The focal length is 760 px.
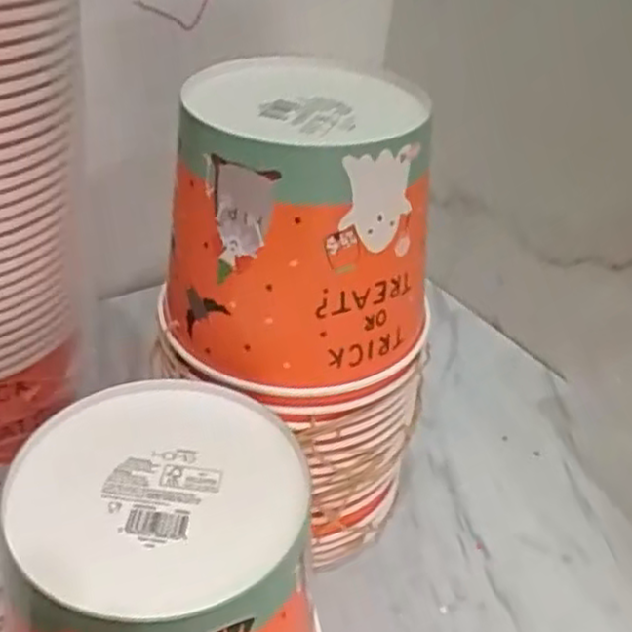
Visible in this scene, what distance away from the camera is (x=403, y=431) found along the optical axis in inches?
18.58

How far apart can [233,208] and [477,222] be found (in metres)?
0.430

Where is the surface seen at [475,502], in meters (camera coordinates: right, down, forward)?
(0.113, 0.133, 0.546)

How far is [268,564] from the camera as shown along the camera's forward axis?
0.303 metres

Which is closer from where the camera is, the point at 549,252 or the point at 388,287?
the point at 388,287

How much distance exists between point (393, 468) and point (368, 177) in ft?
0.682

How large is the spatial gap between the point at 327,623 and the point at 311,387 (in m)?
0.160

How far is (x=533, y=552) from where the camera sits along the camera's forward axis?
52.1 cm

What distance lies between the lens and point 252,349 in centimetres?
39.7

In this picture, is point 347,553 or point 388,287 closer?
point 388,287

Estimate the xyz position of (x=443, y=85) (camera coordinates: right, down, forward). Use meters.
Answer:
(0.121, -0.220, 0.716)

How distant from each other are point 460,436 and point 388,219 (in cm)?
27.9

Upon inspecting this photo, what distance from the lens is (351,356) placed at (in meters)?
0.402

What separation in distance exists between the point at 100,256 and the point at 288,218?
38.7 centimetres

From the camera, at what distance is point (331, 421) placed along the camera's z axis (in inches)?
16.51

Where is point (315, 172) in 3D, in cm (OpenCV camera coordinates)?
(0.0, -6.5, 34.1)

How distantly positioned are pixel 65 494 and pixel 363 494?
202 millimetres

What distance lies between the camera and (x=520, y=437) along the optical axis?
604mm

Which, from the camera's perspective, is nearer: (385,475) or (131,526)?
(131,526)

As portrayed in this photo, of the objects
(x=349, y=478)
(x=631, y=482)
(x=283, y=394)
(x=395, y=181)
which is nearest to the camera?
(x=395, y=181)

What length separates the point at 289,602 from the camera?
326 millimetres

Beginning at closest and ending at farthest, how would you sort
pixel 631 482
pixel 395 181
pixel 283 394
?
pixel 395 181 < pixel 283 394 < pixel 631 482

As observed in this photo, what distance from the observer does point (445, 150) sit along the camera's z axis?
74.5cm
